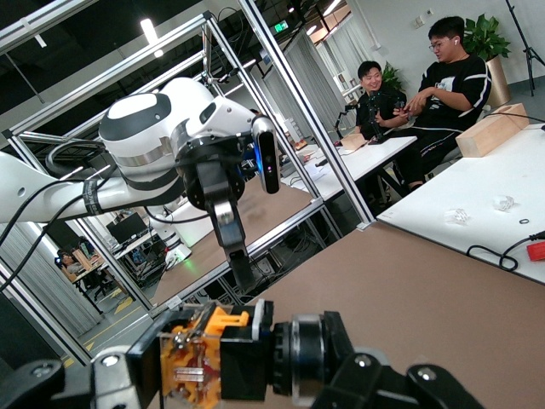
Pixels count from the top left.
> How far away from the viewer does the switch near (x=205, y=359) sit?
118 mm
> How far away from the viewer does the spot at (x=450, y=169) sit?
1330 mm
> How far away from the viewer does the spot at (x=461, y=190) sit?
1140 mm
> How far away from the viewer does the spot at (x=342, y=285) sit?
1062 mm
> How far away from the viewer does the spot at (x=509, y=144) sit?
1227 mm
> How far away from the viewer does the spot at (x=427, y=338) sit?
700 mm
